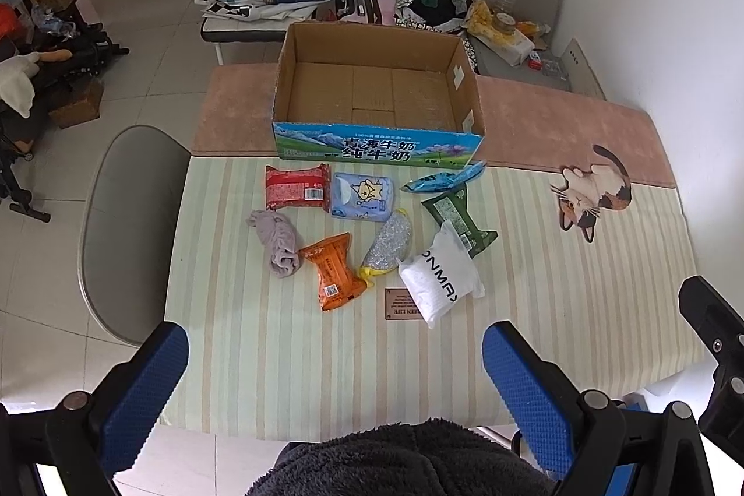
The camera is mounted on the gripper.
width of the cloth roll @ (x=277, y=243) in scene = 5 centimetres
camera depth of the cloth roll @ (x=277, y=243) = 53 centimetres
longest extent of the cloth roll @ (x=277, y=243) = 11 centimetres
